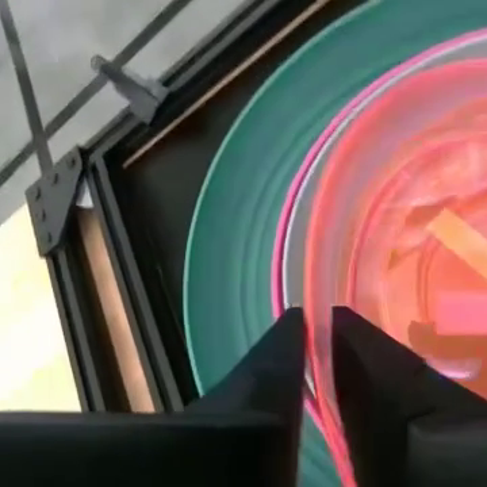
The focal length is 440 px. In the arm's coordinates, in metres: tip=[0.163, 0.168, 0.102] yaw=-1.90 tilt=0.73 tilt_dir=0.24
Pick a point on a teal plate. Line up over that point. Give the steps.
Teal plate: at (230, 232)
Where the gripper would land: (398, 340)
Offset right in the image ≈ -0.077 m
Offset up in the image ≈ 0.056 m
Image right, in the arm's axes = (cos(yaw), sin(yaw)) = (cos(-1.90), sin(-1.90)) = (-0.323, -0.946)
Image up, in the arm's axes = (-sin(yaw), cos(yaw)) = (0.946, -0.323)
Move = offset right * image right + offset up * image up = -0.077 * (-0.323, -0.946) + 0.056 * (0.946, -0.323) = (0.078, 0.055) m
Target = tip + move = (0.163, 0.168) + (0.078, 0.055) = (0.241, 0.223) m
Distance to move = sqrt(0.078^2 + 0.055^2) = 0.095 m
Already lined up (within 0.02 m)? 0.095 >= 0.02, so no
